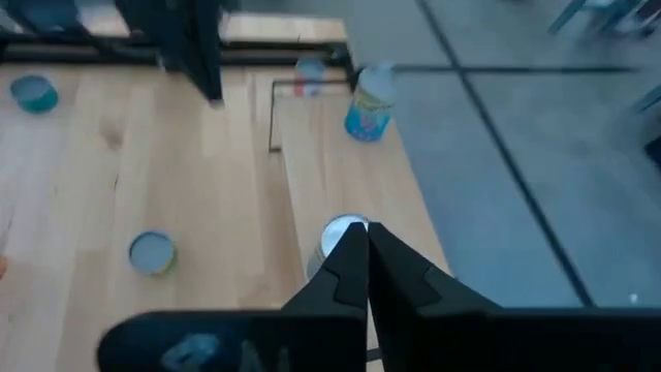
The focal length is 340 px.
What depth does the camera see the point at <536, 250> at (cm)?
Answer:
167.3 cm
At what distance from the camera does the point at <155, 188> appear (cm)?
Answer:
59.1 cm
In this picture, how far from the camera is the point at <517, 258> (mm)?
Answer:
1628 mm
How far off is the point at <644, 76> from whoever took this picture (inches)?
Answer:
109.1 in
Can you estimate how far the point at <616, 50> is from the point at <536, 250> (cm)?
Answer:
249.9 cm
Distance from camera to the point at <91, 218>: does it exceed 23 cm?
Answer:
yes
